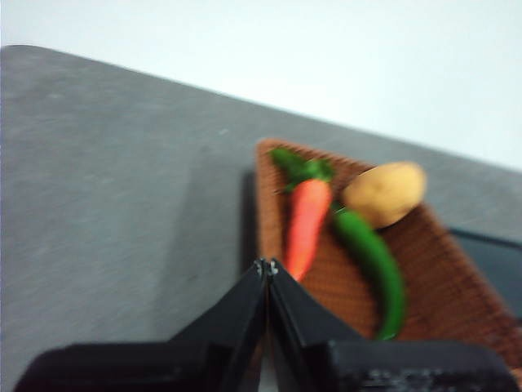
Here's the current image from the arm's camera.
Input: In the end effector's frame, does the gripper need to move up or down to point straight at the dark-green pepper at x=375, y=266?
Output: For pointing at the dark-green pepper at x=375, y=266, the required vertical shift in the gripper's frame is down.
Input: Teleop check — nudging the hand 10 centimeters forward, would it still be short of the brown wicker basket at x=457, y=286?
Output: yes
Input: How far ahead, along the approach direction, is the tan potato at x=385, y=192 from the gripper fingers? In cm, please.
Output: 27 centimeters in the pointing direction.
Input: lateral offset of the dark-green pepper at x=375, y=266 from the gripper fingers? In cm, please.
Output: 10 centimeters right to line up with the dark-green pepper at x=375, y=266.
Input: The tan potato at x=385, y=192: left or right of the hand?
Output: Should be right.
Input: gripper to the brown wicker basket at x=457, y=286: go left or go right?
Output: The answer is right.
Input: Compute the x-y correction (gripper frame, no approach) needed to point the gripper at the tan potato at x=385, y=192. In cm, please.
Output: Aligning the claw with the tan potato at x=385, y=192 in the end effector's frame takes 12 centimeters right and 6 centimeters down.
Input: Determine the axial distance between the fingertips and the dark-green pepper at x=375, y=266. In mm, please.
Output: About 193 millimeters along the axis.
